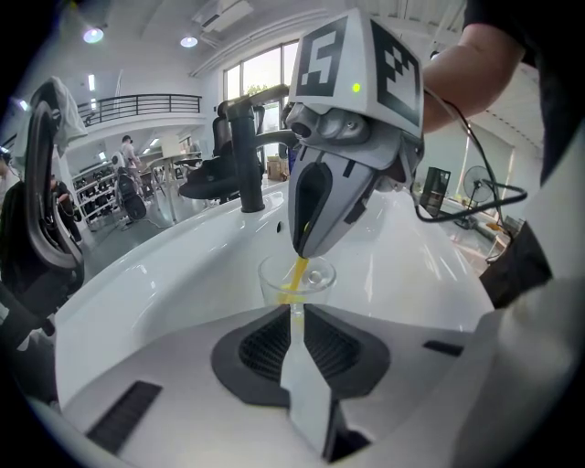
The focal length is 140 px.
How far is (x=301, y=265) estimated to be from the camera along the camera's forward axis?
15.3 cm

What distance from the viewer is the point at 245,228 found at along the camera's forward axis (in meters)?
0.196

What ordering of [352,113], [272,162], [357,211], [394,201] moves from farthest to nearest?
[272,162] > [394,201] > [357,211] > [352,113]

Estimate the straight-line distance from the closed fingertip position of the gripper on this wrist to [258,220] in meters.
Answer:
0.148

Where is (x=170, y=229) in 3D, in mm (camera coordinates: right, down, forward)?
(-186, -6, 164)

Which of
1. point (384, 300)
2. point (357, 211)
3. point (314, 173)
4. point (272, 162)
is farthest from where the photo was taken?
point (272, 162)

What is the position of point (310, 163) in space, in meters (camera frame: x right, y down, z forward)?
(0.015, -0.070, 0.126)

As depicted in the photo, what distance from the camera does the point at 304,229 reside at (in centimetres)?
14.8

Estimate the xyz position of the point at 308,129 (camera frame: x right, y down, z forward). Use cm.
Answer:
(1.1, -8.3, 9.2)

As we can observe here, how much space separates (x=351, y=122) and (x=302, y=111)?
0.039 metres

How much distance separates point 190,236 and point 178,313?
0.364ft

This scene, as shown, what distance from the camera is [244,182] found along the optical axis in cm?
21.9

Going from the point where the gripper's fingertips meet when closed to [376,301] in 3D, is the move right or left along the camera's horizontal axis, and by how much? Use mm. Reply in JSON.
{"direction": "right", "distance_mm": 112}

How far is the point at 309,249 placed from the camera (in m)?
0.132

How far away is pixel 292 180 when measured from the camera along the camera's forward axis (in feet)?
0.486

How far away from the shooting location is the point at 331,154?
4.10 inches

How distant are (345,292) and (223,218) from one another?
0.237m

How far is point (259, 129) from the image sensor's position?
0.956m

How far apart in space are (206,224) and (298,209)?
0.154m

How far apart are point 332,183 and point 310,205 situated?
0.047 m

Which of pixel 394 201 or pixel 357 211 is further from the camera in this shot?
pixel 394 201

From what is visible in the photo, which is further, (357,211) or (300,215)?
(300,215)

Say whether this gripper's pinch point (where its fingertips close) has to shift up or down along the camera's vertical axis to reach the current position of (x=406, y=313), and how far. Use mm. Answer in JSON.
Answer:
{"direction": "down", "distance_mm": 52}

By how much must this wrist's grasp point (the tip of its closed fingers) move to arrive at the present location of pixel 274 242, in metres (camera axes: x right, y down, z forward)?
(-0.042, -0.039, 0.120)

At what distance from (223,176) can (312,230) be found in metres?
0.982

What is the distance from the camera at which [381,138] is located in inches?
2.64
